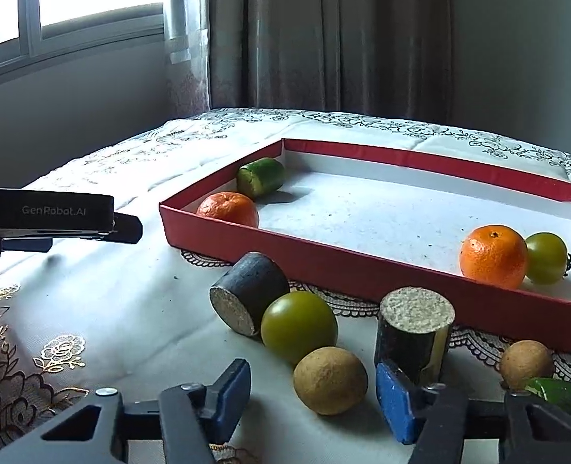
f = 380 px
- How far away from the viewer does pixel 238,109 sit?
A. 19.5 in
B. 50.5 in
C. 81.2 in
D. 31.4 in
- D
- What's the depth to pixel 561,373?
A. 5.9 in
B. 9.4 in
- A
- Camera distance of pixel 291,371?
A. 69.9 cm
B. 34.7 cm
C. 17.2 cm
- C
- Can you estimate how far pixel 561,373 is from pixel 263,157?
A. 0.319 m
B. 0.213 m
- A
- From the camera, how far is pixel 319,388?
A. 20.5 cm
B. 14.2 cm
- B
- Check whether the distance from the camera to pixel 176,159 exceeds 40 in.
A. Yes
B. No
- B
